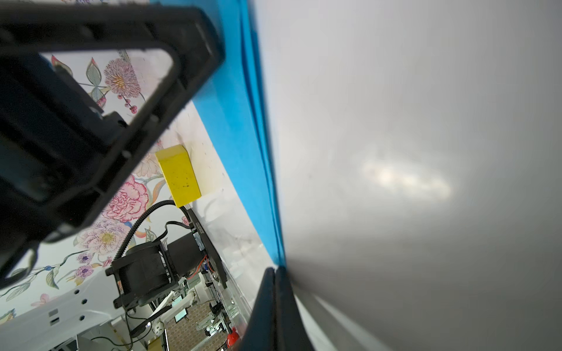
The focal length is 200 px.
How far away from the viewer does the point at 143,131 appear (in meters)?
0.07

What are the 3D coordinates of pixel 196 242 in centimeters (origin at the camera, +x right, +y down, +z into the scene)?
(-15.1, 13.8, 38.1)

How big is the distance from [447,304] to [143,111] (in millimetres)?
89

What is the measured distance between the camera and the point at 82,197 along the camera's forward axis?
6.9 cm

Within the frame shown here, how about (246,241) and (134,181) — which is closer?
(246,241)

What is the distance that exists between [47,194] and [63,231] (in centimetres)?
1.5

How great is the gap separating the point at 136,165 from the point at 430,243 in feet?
0.28

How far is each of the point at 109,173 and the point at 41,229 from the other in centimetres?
2.6

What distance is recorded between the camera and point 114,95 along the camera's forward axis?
51.7 cm

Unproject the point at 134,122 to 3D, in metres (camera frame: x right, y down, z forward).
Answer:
(-0.046, -0.014, 0.065)

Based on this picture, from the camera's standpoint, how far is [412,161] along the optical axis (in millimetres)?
31

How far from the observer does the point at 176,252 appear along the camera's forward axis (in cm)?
36.6

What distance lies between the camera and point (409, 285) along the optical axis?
40 mm

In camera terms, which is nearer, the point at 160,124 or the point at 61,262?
the point at 160,124

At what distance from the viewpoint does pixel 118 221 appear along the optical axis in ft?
1.92

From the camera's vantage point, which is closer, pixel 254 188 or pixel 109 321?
pixel 254 188

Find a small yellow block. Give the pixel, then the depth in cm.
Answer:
(179,174), 21.6 cm

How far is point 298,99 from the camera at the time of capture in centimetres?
4.6
